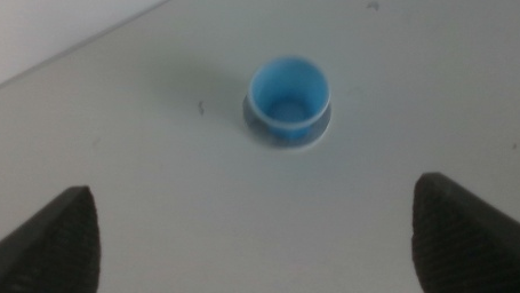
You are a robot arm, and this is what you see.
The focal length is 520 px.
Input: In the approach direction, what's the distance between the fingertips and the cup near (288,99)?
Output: 15.5 in
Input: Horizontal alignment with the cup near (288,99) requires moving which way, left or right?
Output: right
